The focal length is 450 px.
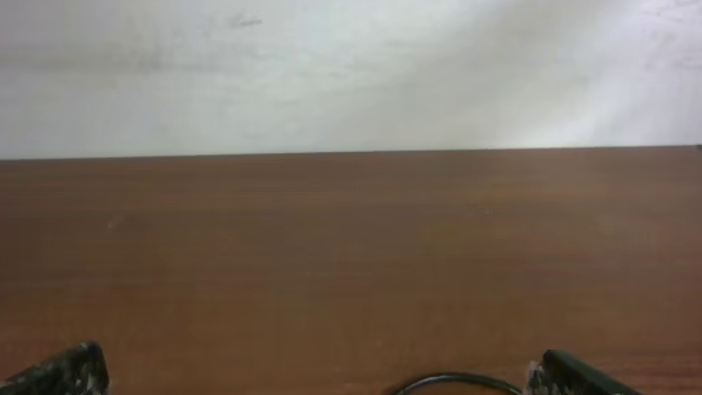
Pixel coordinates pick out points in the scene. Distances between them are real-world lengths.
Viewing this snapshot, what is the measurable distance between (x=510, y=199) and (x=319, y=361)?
31.9cm

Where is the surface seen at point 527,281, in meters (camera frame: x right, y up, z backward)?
(0.153, -0.073, -0.394)

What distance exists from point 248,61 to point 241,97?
47mm

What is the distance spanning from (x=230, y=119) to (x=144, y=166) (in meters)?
0.13

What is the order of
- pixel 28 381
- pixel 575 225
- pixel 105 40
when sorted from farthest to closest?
pixel 105 40, pixel 575 225, pixel 28 381

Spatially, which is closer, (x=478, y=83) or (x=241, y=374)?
(x=241, y=374)

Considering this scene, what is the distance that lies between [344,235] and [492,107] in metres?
0.32

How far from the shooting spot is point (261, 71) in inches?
22.38

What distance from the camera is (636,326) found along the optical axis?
0.35 metres

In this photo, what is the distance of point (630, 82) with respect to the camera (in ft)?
2.08

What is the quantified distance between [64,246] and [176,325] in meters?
0.17

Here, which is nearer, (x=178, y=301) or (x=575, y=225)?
(x=178, y=301)

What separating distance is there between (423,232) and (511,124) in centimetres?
27.7

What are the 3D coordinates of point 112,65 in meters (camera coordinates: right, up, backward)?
(-0.295, 0.163, -0.543)

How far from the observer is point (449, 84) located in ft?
1.99

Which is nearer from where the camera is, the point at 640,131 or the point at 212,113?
the point at 212,113

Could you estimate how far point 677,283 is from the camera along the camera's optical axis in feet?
1.31

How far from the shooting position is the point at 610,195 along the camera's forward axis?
1.782ft

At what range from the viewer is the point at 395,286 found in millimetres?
380

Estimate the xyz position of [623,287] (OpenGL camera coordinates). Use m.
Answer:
(0.234, -0.078, -0.392)

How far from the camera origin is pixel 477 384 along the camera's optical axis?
0.969ft

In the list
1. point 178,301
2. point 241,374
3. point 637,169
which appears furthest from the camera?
point 637,169

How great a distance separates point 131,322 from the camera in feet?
1.08
